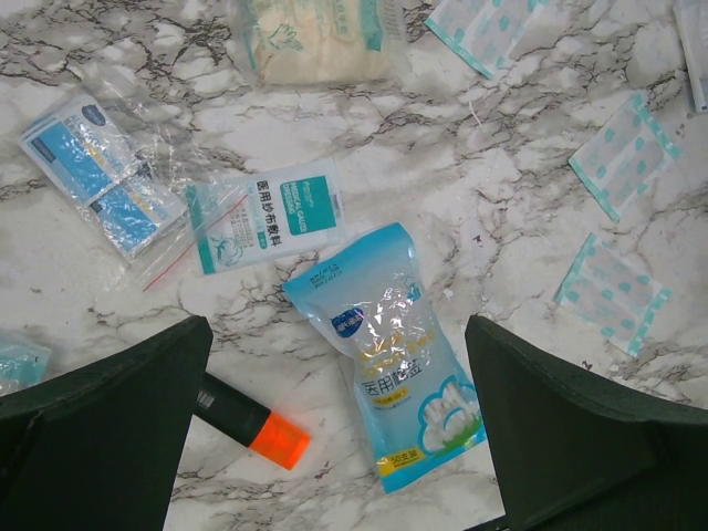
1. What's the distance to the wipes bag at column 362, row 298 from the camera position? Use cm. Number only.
28.0
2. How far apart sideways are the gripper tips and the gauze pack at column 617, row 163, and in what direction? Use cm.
right: 21.9
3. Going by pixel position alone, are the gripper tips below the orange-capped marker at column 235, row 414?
no
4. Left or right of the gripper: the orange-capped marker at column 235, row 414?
left
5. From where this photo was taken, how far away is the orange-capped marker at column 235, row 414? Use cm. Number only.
27.3
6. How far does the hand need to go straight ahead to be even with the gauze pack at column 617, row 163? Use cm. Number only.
21.1
